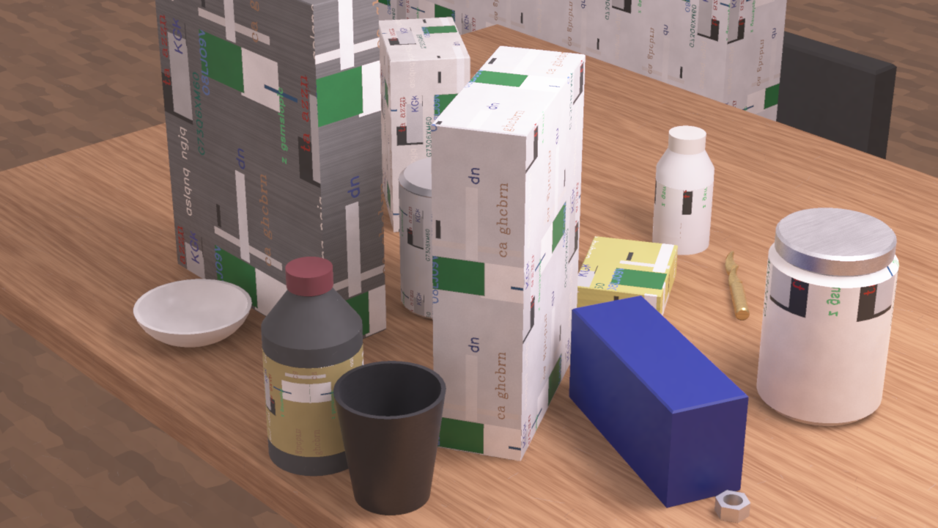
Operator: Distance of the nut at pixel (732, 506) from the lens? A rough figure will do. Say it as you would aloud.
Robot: Forty-two inches.
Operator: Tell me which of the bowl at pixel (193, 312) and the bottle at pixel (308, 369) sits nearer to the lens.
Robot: The bottle.
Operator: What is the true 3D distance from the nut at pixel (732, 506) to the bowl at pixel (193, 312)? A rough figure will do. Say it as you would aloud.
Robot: Eighteen inches.
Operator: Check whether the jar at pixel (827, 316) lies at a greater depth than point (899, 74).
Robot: No.
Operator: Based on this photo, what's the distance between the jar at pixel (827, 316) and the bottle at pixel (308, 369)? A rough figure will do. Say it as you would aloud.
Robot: Fourteen inches.
